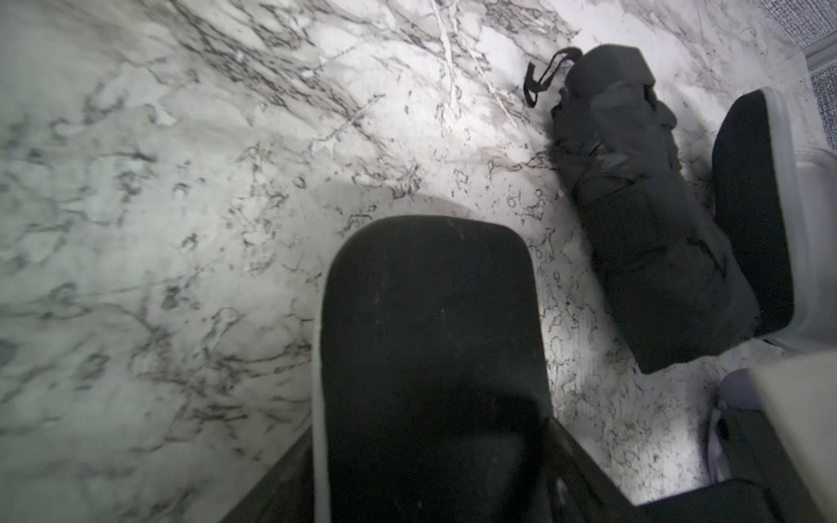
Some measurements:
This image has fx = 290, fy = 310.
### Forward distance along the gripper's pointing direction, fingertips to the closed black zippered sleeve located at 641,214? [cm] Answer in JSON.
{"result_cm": 7.4}

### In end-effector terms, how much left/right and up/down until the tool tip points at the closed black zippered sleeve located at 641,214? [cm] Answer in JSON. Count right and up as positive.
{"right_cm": 10.3, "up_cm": 4.6}

